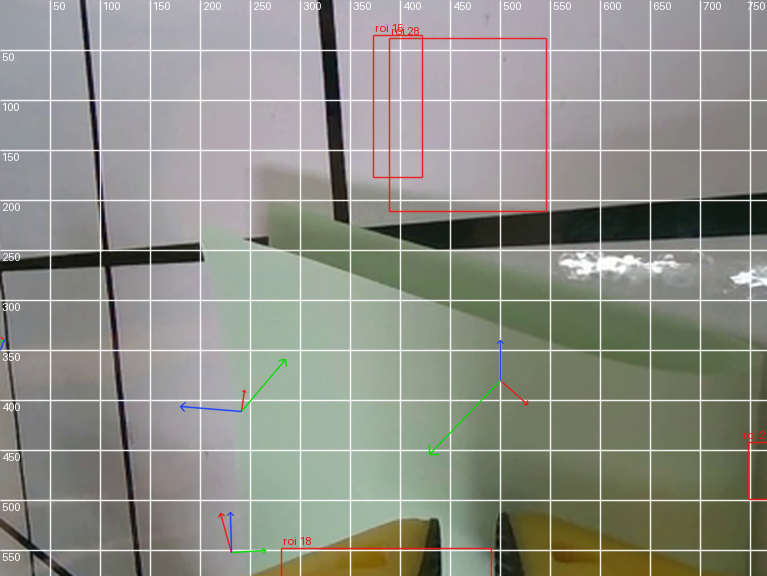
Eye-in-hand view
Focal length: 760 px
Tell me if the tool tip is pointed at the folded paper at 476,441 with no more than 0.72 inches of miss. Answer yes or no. yes
